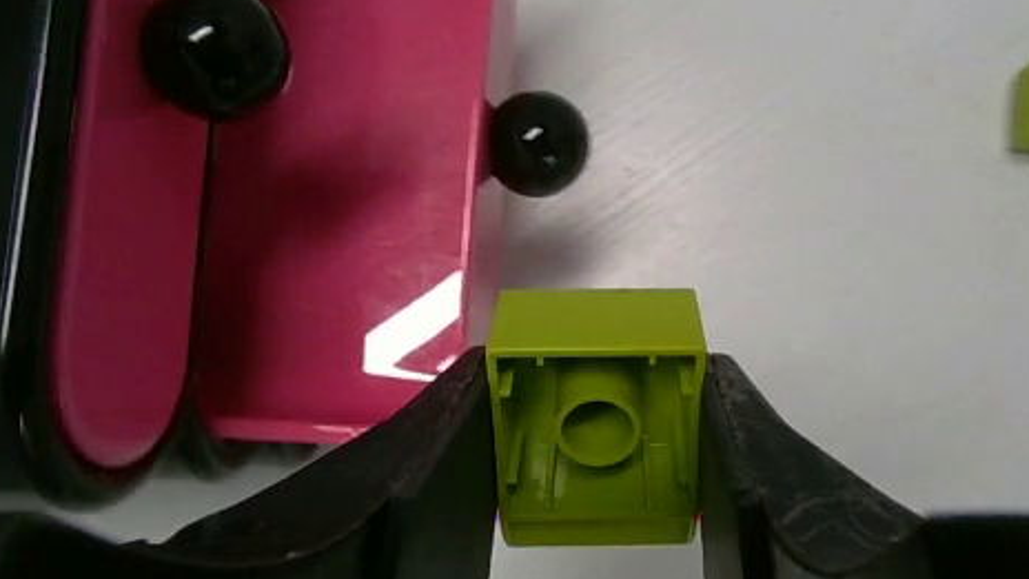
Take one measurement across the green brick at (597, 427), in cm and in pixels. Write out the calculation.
Real span: about 4.1 cm
Edges: (597, 291), (597, 544)
Span in the image = 544 - 291 = 253 px
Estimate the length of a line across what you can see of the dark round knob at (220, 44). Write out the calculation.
Real span: about 2.9 cm
Edges: (152, 79), (275, 18)
Span in the image = sqrt((275 - 152)^2 + (79 - 18)^2) = 137 px
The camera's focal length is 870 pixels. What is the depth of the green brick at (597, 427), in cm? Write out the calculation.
Distance = focal length * real span / span in the image = 870 * 4.1 / 253 = 14.1 cm
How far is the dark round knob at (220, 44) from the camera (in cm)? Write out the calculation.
Distance = focal length * real span / span in the image = 870 * 2.9 / 137 = 18.4 cm
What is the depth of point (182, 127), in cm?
20.4
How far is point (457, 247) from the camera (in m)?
0.27
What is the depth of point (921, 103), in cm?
35.8
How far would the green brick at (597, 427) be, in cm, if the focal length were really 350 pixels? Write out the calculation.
Distance = focal length * real span / span in the image = 350 * 4.1 / 253 = 5.7 cm
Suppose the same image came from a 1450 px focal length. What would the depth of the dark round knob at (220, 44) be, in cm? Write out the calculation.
Distance = focal length * real span / span in the image = 1450 * 2.9 / 137 = 30.7 cm
